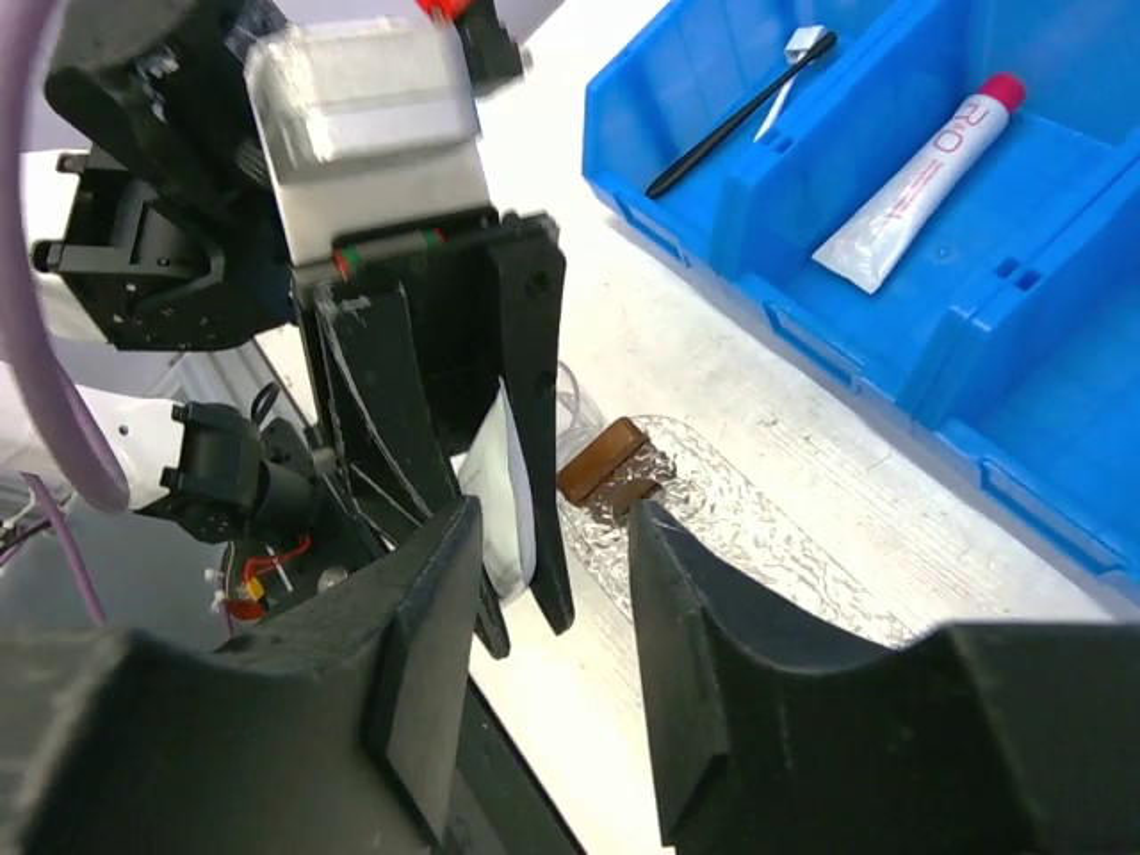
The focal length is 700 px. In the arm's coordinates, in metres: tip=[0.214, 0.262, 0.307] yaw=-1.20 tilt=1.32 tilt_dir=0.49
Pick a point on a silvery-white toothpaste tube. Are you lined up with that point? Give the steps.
Silvery-white toothpaste tube: at (864, 250)
Where the gripper would land if lowered vertically: (783, 660)
Error right in the image ≈ 0.086 m
Error up in the image ≈ 0.246 m
Image right, in the arm's axes = (cos(yaw), sin(yaw)) = (cos(-1.20), sin(-1.20)) = (0.362, -0.932)
Image up, in the arm's axes = (-sin(yaw), cos(yaw)) = (0.932, 0.362)
Move = error right · image right + error up · image up = 0.086 · (0.362, -0.932) + 0.246 · (0.932, 0.362) = (0.260, 0.009) m
Goal = tip + move = (0.214, 0.262) + (0.260, 0.009) = (0.474, 0.271) m
Length of the move = √(0.260² + 0.009²) = 0.260 m
Lined up (within 0.02 m)? 0.260 ≥ 0.02, so no
